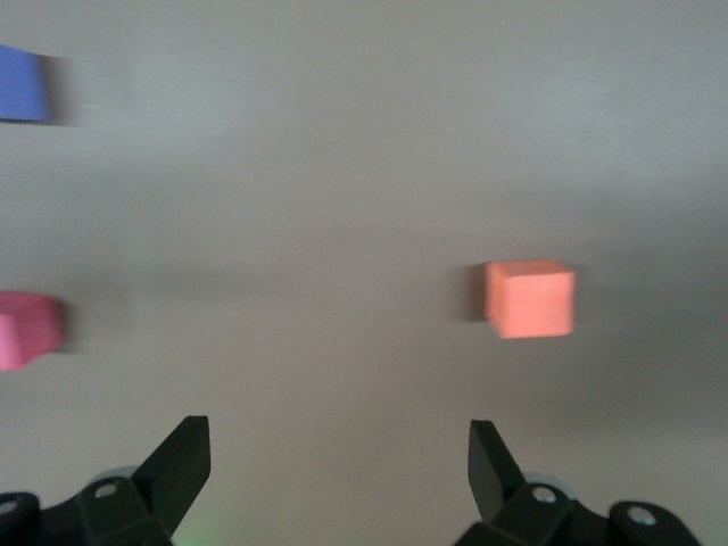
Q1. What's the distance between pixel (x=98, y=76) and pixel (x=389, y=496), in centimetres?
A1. 55.1 centimetres

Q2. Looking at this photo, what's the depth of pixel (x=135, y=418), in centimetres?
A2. 51.5 centimetres

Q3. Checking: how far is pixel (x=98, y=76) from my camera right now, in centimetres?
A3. 40.7 centimetres

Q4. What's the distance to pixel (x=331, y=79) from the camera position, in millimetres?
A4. 405 millimetres

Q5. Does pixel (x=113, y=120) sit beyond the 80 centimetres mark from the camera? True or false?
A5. False

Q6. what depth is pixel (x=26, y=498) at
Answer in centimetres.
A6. 9.9 centimetres

